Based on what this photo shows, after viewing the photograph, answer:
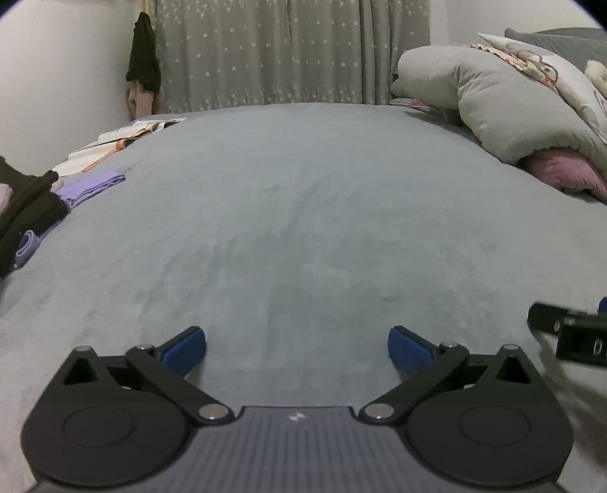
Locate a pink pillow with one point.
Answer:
(565, 175)

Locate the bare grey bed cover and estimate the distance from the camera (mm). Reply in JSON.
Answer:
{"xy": [303, 209], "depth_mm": 270}

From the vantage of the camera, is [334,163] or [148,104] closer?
[334,163]

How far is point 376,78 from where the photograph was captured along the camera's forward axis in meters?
1.828

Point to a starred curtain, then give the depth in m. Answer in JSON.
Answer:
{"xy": [285, 52], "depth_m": 1.743}

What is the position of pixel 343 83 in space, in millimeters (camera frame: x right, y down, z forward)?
(368, -1408, 1885)

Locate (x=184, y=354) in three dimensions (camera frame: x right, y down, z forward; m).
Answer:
(-0.050, 0.041, 0.114)

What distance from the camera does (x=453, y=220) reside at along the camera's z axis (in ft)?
0.819

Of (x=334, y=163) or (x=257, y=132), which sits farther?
(x=257, y=132)

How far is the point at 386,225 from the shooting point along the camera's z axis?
0.241 metres

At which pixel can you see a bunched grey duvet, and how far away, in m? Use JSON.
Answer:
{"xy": [493, 106], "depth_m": 0.452}

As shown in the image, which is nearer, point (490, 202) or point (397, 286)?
point (397, 286)

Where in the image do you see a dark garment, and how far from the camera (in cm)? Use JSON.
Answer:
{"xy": [143, 57], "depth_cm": 153.8}

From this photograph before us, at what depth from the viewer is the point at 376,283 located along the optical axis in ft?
0.595

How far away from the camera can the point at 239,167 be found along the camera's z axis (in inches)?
15.55

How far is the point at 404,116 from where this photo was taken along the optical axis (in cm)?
88.1

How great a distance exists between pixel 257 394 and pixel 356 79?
233.5cm

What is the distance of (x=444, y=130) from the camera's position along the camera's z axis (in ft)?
2.289

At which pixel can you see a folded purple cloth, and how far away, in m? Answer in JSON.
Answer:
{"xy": [90, 187], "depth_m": 0.379}

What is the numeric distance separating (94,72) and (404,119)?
2121 millimetres

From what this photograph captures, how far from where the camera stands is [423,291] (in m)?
0.173

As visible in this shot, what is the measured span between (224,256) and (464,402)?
18.9cm

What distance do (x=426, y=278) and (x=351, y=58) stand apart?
88.91 inches
